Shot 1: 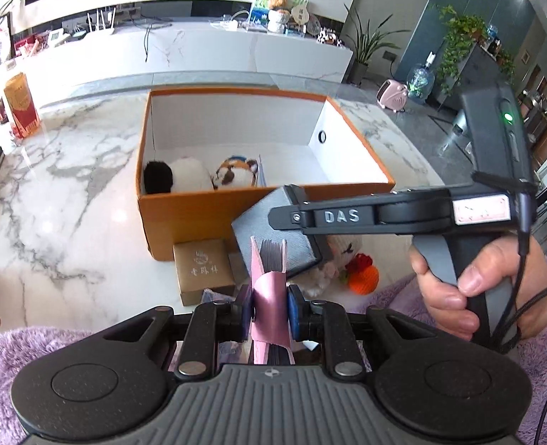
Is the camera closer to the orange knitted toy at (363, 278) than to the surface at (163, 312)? no
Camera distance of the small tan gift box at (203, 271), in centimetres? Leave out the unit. 26.1
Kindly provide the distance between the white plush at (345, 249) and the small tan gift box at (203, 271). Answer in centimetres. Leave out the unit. 15.7
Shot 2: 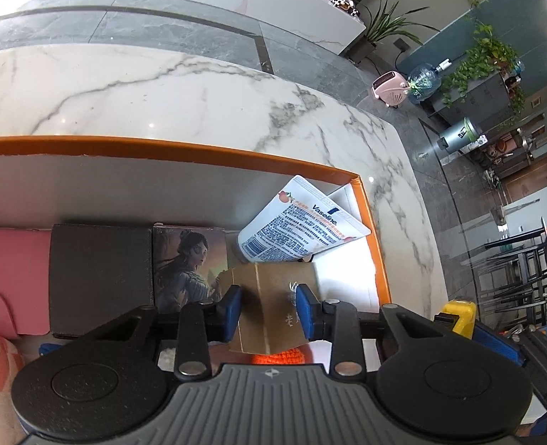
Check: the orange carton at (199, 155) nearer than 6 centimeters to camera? no
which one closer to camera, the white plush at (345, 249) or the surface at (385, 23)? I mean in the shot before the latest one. white plush at (345, 249)
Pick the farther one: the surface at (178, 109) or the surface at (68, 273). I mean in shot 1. surface at (178, 109)
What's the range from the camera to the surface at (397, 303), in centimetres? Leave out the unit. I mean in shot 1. 29.6
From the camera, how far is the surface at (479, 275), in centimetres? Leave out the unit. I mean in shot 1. 10.8
